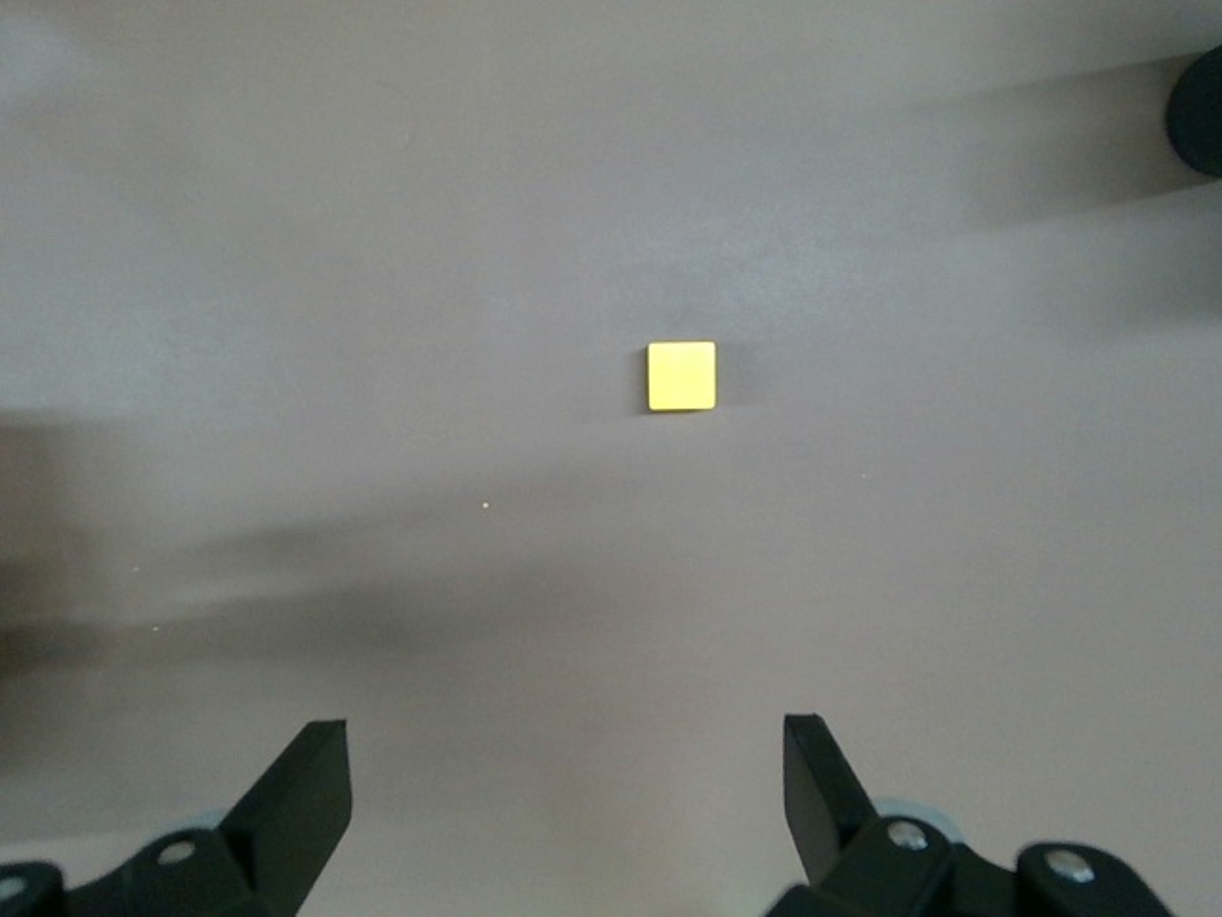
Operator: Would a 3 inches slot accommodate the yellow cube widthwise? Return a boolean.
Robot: True
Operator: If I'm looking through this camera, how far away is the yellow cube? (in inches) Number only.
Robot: 21.9
